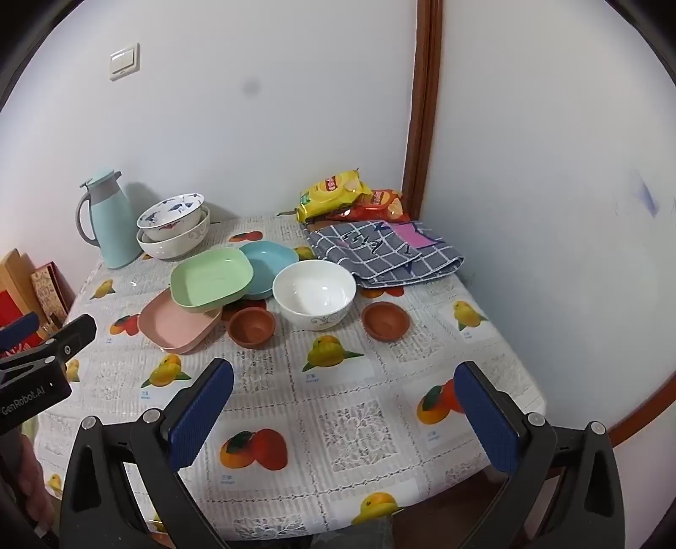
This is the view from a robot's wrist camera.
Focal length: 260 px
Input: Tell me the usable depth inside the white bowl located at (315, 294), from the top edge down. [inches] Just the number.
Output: 1.9
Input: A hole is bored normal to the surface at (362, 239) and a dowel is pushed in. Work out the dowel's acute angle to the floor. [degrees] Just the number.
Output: 68
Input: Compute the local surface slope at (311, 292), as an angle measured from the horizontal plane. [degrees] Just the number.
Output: 36
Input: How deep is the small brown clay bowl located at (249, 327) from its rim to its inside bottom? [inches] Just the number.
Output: 0.9
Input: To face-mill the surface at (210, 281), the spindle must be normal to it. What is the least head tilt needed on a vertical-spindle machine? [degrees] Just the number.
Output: 3
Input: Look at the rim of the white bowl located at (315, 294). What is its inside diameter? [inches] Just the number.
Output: 4.5
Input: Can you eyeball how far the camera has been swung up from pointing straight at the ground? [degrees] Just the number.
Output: 50
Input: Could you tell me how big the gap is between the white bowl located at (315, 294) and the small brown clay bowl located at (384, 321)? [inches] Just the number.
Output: 0.7
